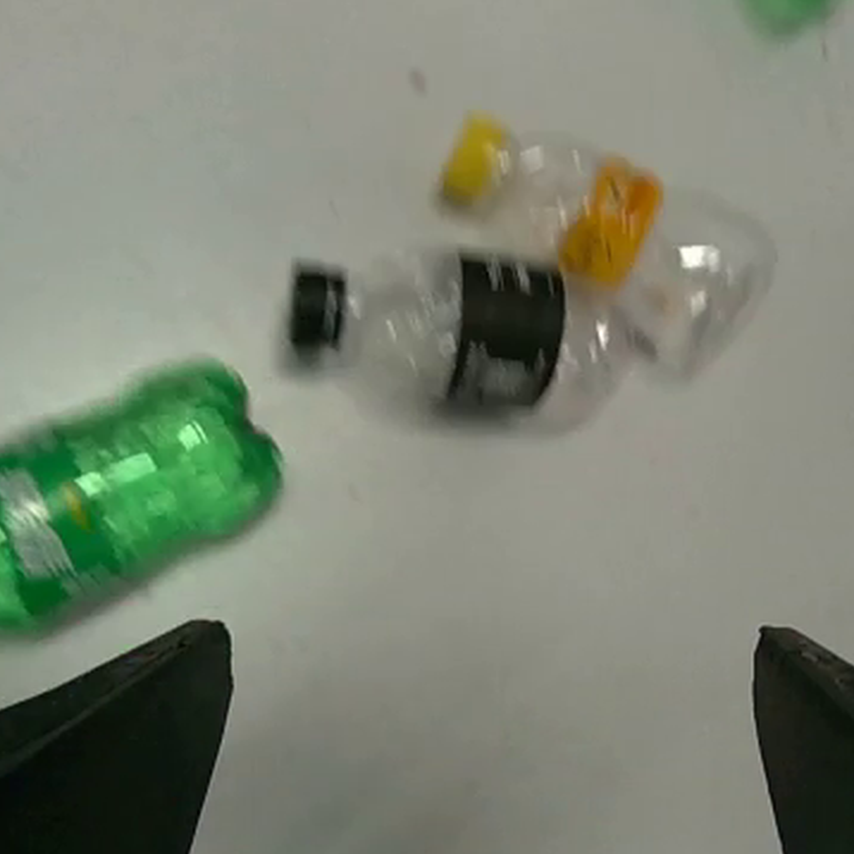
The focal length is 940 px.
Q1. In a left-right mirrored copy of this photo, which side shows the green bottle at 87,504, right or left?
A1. Right

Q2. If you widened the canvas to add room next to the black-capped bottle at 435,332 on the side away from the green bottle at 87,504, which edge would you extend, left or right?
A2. Right

